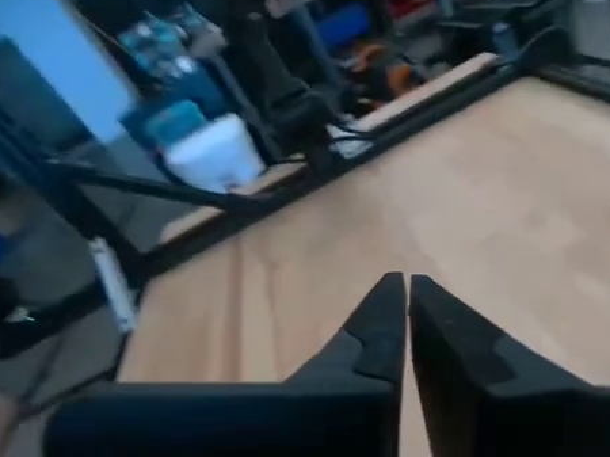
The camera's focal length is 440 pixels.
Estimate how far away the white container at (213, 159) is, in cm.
236.3
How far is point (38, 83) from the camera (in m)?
4.37
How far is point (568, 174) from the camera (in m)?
0.49
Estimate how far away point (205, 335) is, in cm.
54.9
